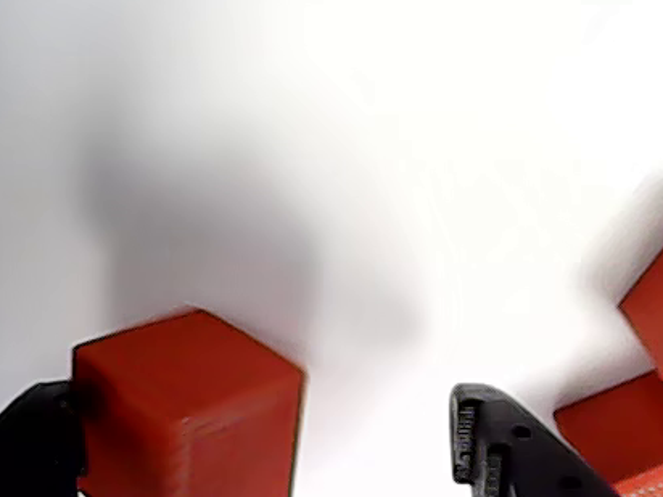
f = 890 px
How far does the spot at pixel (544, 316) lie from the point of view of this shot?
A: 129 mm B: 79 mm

A

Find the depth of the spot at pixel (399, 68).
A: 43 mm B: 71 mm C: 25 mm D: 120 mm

D

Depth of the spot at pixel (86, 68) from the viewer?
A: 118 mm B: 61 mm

A

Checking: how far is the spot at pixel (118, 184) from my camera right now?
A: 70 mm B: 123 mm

B

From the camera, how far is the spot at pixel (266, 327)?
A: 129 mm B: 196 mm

A

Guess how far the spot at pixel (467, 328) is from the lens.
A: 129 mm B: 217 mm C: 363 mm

A

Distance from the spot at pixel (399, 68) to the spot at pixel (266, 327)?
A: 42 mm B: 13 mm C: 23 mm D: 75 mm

A

